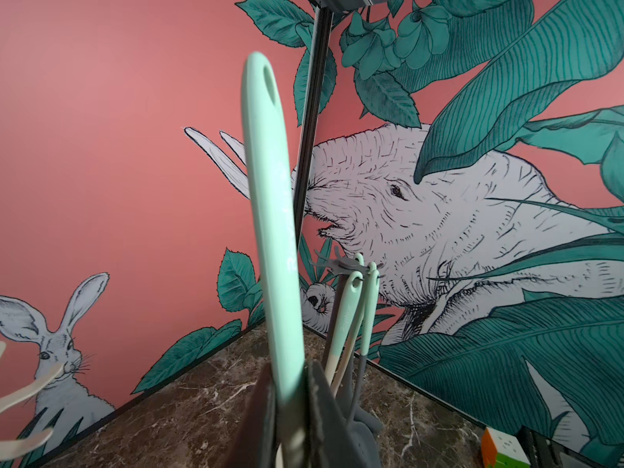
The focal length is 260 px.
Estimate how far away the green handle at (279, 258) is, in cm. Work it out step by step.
Actual size ≈ 1.2 cm
Edges: (259, 261), (296, 257)
Size in the image = sqrt((296 - 259)^2 + (261 - 257)^2) = 37 px
Distance from the camera = focal length * actual size / size in the image = 260 * 1.2 / 37 = 8.4 cm
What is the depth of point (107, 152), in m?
0.455
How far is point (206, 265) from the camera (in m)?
0.691
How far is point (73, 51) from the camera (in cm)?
39.0
